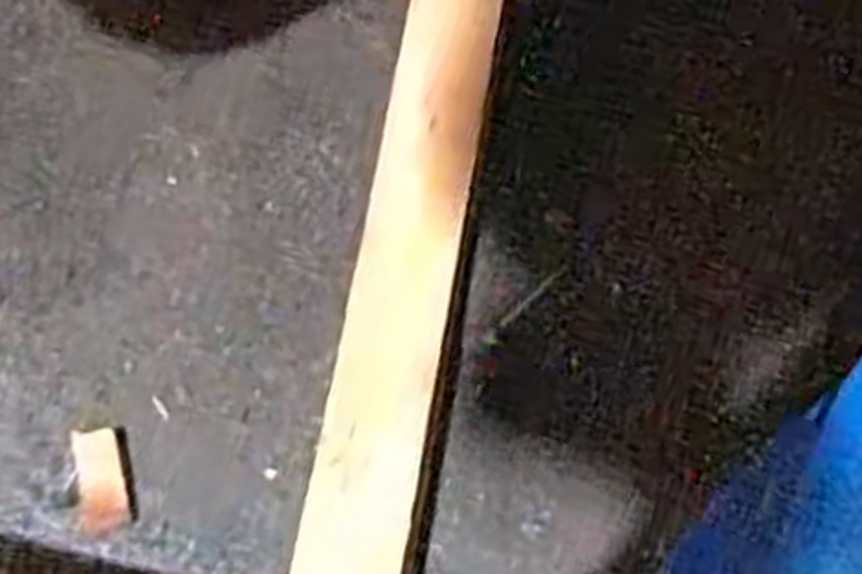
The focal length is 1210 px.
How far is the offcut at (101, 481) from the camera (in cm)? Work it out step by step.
Opposite edges: (92, 429), (109, 534)
Actual span ≈ 4.7 cm
Span in the image = sqrt((109 - 92)^2 + (534 - 429)^2) = 106 px
Distance from the camera = focal length * actual span / span in the image = 1210 * 4.7 / 106 = 53.7 cm
